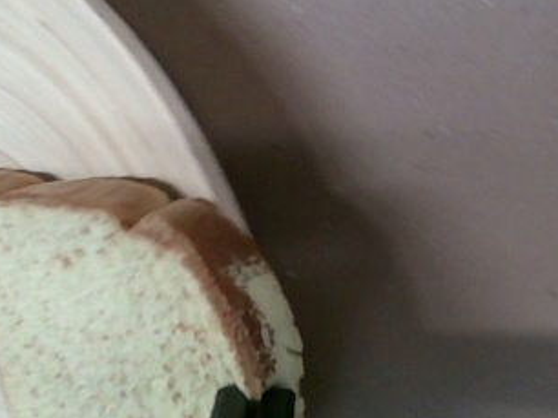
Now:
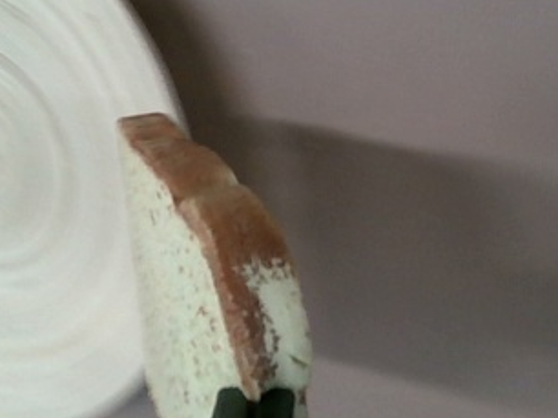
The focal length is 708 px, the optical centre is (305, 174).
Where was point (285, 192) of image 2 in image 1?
[426, 223]
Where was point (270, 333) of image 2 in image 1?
moved
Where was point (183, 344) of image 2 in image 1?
moved
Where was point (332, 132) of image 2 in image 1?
[478, 89]
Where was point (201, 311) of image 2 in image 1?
moved
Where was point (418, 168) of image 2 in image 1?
out of view
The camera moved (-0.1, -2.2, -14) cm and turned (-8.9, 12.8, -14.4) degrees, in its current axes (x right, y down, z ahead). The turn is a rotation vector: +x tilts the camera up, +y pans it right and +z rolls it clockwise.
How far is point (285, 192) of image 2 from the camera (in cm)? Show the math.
Same point in image 1: (426, 223)
Lens distortion: small
Corrected for the turn = (426, 223) rotated by (8.9, -12.8, 14.4) degrees = (266, 122)
Disparity in y = 122 - 192 = -70 px
Pixels from centre = 122 - 174 = -52 px
Depth = (focal length * move down - pixels from centre * move ahead) / disparity = (708 * (-2.2) - (-52) * (-14)) / (-70) = (-1557.6 - 728) / (-70) = -2285.6 / (-70) = 32.7 cm
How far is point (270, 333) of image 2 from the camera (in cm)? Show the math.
Same point in image 1: it moved, so can't triangulate
Depth by eye ≈ 15.2 cm
